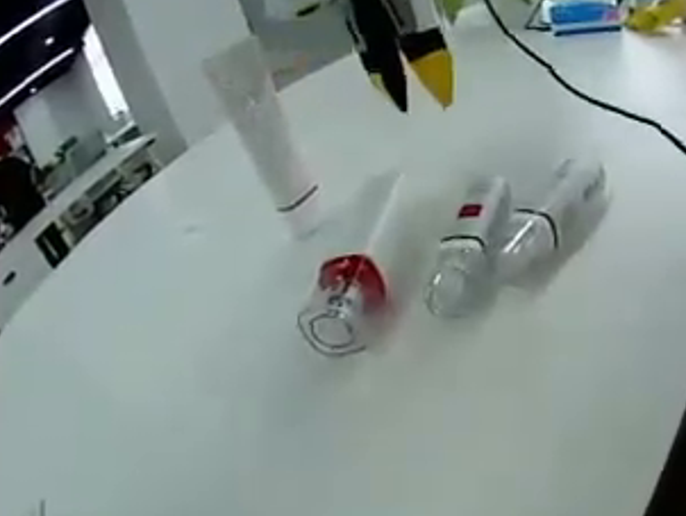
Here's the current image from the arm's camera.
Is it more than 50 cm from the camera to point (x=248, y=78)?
no

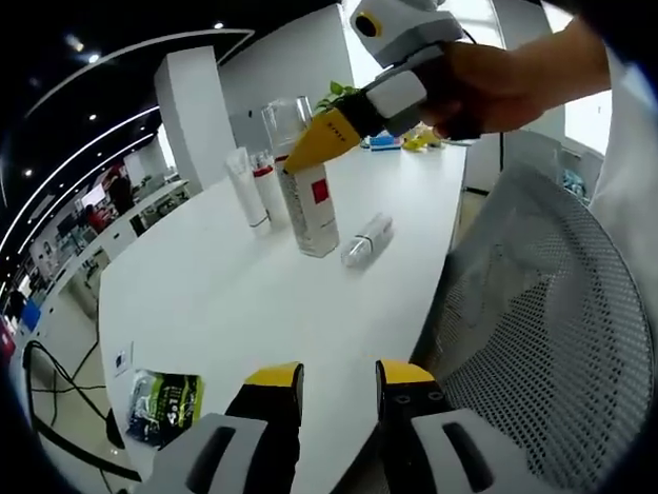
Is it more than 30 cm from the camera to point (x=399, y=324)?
no

